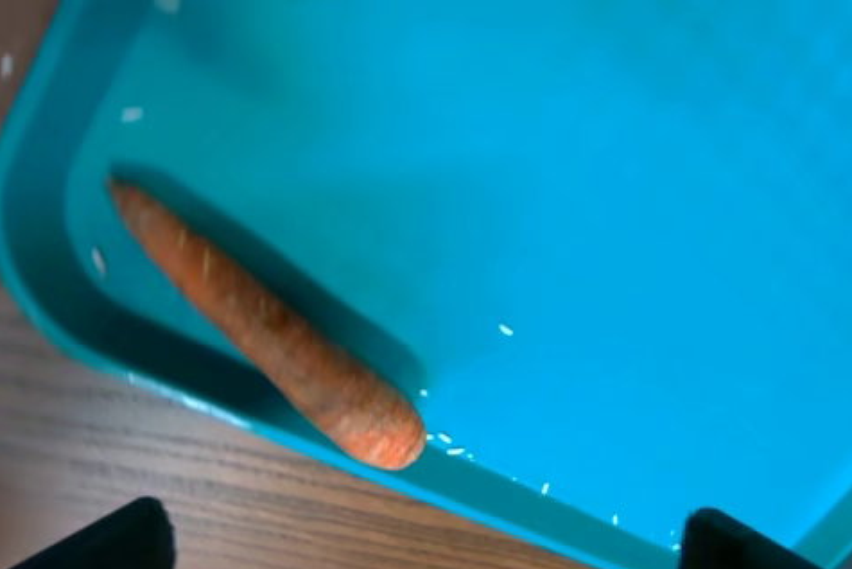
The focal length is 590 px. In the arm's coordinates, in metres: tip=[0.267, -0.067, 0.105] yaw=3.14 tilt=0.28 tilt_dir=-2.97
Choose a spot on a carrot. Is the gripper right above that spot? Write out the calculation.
Carrot: pixel (257, 323)
Where the gripper would land: (335, 296)
Error right in the image ≈ -0.025 m
Error up in the image ≈ 0.001 m
Image right, in the arm's axes = (cos(yaw), sin(yaw)) = (cos(3.14), sin(3.14)) = (-1.000, 0.002)
Image up, in the arm's axes = (-sin(yaw), cos(yaw)) = (-0.002, -1.000)
Move = error right × image right + error up × image up = -0.025 × (-1.000, 0.002) + 0.001 × (-0.002, -1.000) = (0.025, -0.001) m
Goal = tip + move = (0.267, -0.067) + (0.025, -0.001) = (0.292, -0.068) m
Length of the move = √(0.025² + (-0.001)²) = 0.025 m
Lined up (within 0.02 m)? 0.025 ≥ 0.02, so no
